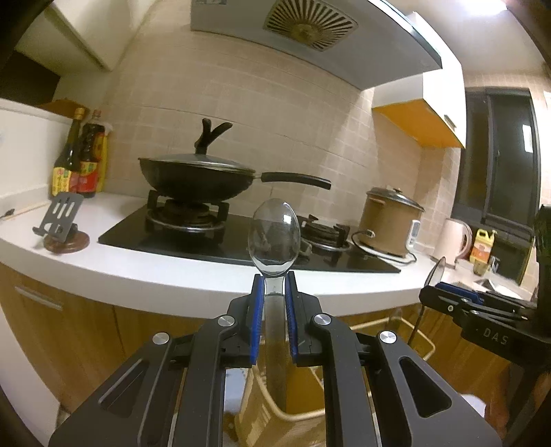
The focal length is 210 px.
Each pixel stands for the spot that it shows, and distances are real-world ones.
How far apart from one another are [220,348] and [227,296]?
211 mm

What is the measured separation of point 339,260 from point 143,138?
0.803 meters

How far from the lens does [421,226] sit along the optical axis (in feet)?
3.703

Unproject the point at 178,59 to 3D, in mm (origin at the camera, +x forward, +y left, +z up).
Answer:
(591, 395, 688)

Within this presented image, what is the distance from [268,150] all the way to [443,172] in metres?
1.100

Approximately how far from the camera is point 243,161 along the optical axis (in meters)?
0.813

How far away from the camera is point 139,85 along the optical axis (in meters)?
0.570

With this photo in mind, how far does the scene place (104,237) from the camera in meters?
0.283

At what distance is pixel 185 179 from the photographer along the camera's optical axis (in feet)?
1.340

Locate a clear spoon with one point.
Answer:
(274, 237)

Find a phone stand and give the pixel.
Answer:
[62,213]

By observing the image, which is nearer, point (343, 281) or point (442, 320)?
point (343, 281)

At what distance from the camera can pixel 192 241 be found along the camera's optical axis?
39.9 centimetres

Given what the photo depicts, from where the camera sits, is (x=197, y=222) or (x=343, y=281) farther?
(x=197, y=222)

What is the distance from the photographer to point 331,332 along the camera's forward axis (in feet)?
0.236

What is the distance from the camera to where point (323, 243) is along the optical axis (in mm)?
614

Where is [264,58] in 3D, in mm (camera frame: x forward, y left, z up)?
(702, 48, 735)

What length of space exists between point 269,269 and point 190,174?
348mm

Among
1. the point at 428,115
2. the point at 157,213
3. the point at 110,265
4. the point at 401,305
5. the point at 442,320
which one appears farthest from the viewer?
the point at 428,115
